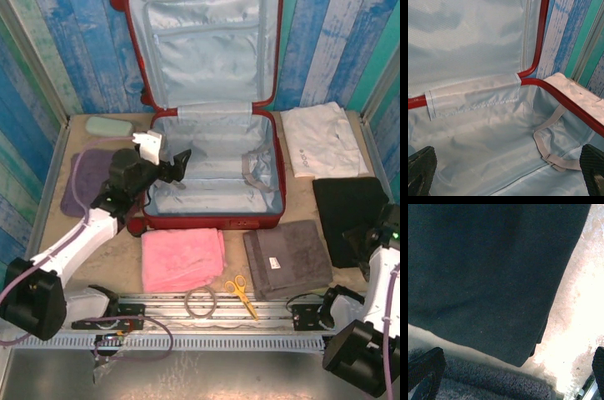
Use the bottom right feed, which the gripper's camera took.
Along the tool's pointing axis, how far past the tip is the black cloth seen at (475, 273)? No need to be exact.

8 centimetres more.

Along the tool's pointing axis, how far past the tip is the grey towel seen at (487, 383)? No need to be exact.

4 centimetres more.

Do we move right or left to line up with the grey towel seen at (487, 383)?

Left, no doubt.

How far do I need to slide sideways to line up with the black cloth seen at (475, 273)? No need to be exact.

Close to 4 centimetres to the left.

